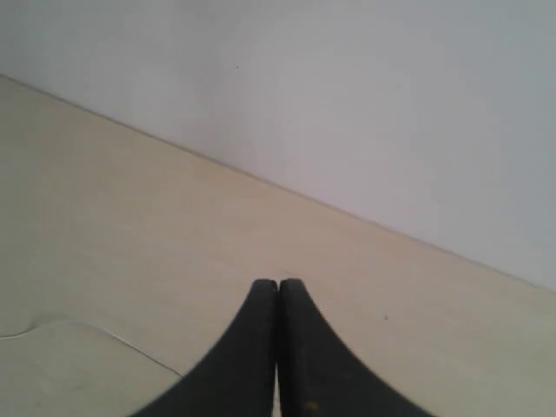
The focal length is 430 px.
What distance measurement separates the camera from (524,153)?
0.471 m

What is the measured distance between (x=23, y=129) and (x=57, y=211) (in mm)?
167

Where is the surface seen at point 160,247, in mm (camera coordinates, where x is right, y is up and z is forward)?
(-140, -67, 516)

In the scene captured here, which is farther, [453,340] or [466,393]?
[453,340]

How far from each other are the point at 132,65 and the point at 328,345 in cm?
57.1

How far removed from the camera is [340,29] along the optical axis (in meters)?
0.454

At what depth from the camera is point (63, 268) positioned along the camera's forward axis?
472 mm

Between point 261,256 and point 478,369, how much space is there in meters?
0.278

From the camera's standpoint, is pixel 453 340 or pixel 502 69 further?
pixel 453 340

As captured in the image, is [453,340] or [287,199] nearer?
[453,340]

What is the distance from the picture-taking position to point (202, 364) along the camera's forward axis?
7.6 centimetres

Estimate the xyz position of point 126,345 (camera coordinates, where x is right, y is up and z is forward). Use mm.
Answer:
(-149, -153, 430)

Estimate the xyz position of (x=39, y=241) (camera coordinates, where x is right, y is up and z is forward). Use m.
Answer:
(-0.268, -0.057, 0.489)

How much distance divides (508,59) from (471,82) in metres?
0.039

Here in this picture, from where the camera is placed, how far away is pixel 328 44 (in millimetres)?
469

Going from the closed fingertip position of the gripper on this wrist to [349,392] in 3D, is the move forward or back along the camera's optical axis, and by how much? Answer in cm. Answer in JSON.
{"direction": "back", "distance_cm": 5.3}

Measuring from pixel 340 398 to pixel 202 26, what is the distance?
50.5cm

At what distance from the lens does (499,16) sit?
0.397 metres

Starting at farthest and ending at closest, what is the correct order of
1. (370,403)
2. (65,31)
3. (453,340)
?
(65,31) → (453,340) → (370,403)

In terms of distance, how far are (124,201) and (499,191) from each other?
18.17 inches

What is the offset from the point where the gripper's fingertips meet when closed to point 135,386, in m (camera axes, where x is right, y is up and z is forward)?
(-0.132, -0.151, 0.285)

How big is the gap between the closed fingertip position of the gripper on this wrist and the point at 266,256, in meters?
0.420

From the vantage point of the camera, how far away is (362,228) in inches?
23.82

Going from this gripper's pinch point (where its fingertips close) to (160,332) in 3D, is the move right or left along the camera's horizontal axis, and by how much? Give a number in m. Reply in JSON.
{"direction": "left", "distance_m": 0.120}

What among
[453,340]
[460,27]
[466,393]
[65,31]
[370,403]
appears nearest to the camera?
[370,403]

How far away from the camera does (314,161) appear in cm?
57.7

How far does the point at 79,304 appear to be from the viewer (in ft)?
1.471
